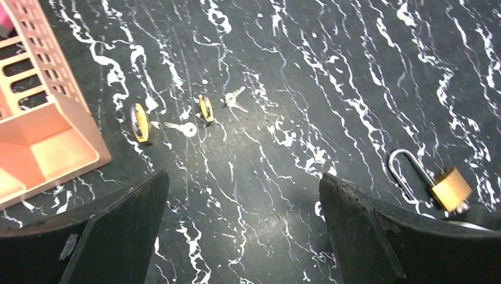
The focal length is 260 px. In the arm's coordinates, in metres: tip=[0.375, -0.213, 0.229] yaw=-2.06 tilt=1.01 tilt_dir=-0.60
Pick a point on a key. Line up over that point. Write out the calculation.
Key: pixel (186, 128)
Going straight down, the gripper lands at: (217, 175)
Gap right in the picture: about -0.042 m
Gap up in the picture: about 0.065 m
Picture right, in the arm's axes = (cos(yaw), sin(yaw)) = (cos(-2.06), sin(-2.06)) = (-0.470, -0.883)
Picture up, in the arm's axes = (-sin(yaw), cos(yaw)) = (0.883, -0.470)
Move = gap right * picture right + gap up * picture up = -0.042 * (-0.470, -0.883) + 0.065 * (0.883, -0.470) = (0.077, 0.007) m
Goal = tip + move = (0.375, -0.213) + (0.077, 0.007) = (0.452, -0.206) m
Length of the move = sqrt(0.077^2 + 0.007^2) = 0.077 m
Lined up to begin with (within 0.02 m)? 0.077 >= 0.02, so no
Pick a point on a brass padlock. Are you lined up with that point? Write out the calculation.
Brass padlock: pixel (451, 189)
Going straight down, the gripper lands at: (217, 175)
Gap right in the picture: about 0.366 m
Gap up in the picture: about -0.023 m
Picture right, in the arm's axes = (cos(yaw), sin(yaw)) = (cos(-2.06), sin(-2.06)) = (-0.470, -0.883)
Picture up, in the arm's axes = (-sin(yaw), cos(yaw)) = (0.883, -0.470)
Move = gap right * picture right + gap up * picture up = 0.366 * (-0.470, -0.883) + (-0.023) * (0.883, -0.470) = (-0.192, -0.312) m
Goal = tip + move = (0.375, -0.213) + (-0.192, -0.312) = (0.183, -0.525) m
Length of the move = sqrt((-0.192)^2 + (-0.312)^2) = 0.366 m
Lined up (within 0.02 m)? 0.366 >= 0.02, so no
